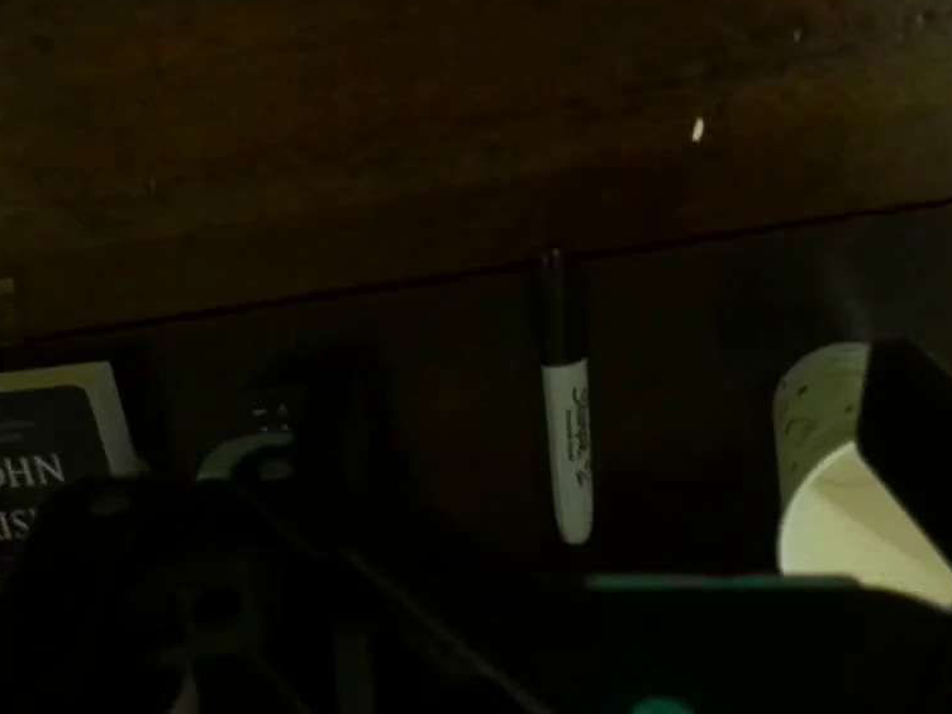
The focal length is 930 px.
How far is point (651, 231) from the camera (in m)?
0.387
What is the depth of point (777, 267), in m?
0.379
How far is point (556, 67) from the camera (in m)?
0.384
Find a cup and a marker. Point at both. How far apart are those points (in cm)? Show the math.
Cup: at (813, 405), depth ≈ 33.1 cm
Marker: at (560, 300), depth ≈ 38.9 cm
Difference across the image ≈ 9.0 cm
Depth difference = 38.9 − 33.1 = 5.8 cm
Straight-line distance = √(difference across the image² + depth difference²) = √(9.0² + 5.8²) = 10.7 cm
